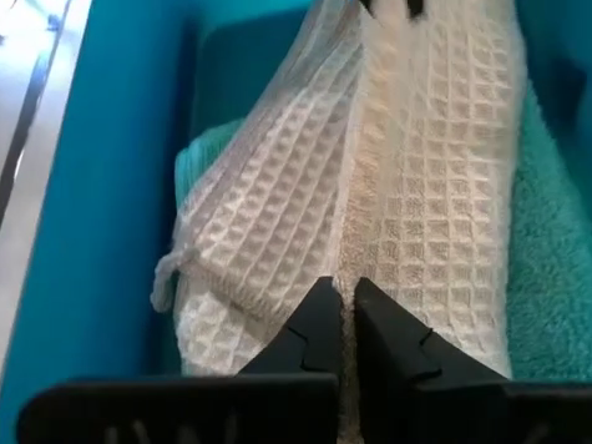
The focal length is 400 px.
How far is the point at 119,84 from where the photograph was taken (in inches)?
6.18

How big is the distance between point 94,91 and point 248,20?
0.10 m

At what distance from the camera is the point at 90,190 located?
13.9 centimetres

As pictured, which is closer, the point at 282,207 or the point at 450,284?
the point at 450,284

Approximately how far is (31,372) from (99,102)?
0.09 m

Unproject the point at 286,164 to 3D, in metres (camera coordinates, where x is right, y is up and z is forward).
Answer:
(-0.003, 0.021, 0.150)

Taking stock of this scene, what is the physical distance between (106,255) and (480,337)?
0.13 m

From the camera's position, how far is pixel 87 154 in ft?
0.46

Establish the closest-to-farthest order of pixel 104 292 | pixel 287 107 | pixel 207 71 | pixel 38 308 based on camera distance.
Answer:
pixel 38 308
pixel 104 292
pixel 287 107
pixel 207 71

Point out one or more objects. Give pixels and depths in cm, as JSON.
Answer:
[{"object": "bin", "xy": [133, 186], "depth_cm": 15.9}, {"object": "grey-beige towel", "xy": [409, 212], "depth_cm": 12.8}]

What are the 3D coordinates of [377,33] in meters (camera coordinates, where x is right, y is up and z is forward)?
(0.026, 0.059, 0.126)

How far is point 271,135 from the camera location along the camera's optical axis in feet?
0.51

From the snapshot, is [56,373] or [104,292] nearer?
[56,373]

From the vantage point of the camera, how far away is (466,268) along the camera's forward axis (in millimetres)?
125

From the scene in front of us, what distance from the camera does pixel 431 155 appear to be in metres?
0.14

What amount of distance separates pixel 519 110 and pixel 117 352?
170 millimetres

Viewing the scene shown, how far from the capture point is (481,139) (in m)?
0.14

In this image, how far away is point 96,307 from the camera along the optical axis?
0.14m
